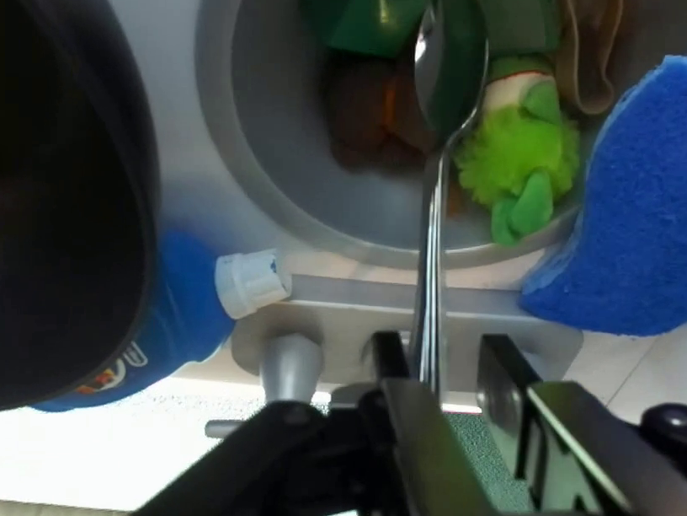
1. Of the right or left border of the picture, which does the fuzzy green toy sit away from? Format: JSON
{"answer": "left"}
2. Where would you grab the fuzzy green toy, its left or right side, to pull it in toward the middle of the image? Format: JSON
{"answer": "left"}
